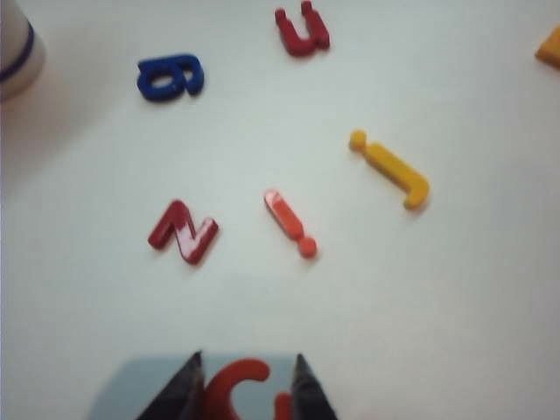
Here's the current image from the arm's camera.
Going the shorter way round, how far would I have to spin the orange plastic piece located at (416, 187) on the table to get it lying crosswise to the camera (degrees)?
55
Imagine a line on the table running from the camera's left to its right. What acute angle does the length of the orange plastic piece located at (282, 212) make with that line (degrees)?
57
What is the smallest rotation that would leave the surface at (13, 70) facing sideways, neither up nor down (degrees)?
7
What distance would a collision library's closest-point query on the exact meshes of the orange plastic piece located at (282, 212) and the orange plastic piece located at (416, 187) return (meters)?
0.037
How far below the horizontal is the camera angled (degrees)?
67
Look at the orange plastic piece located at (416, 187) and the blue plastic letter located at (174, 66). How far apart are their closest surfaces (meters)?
0.077
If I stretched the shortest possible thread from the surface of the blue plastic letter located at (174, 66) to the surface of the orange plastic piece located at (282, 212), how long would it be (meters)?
0.066
